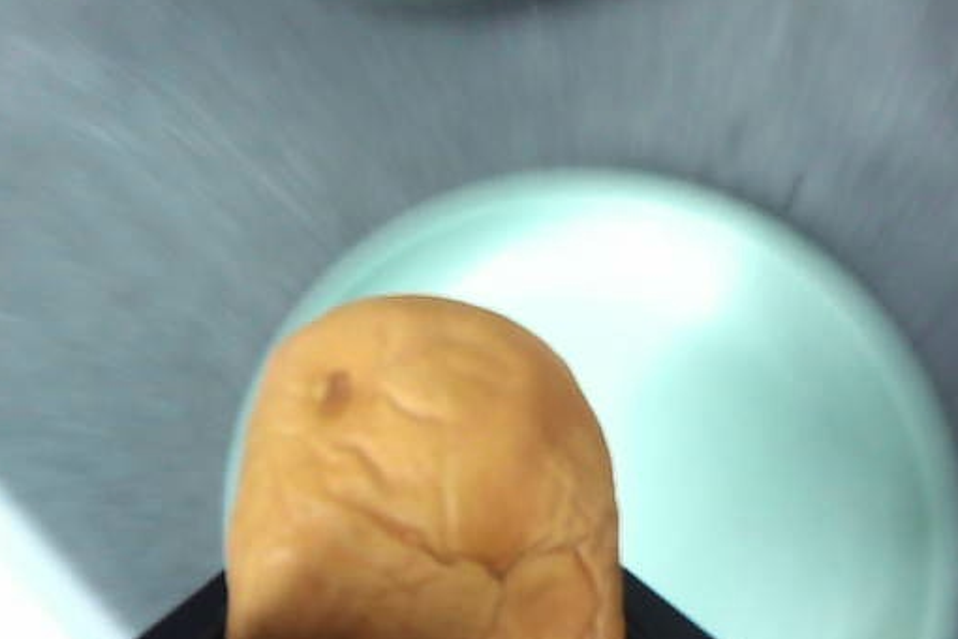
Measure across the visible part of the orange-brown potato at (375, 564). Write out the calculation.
Real span: about 4.5 cm
Edges: (228, 564), (617, 564)
Apparent span = 617 - 228 = 389 px
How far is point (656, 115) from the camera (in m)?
0.266
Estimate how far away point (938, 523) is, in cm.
22.6
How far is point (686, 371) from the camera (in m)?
0.250
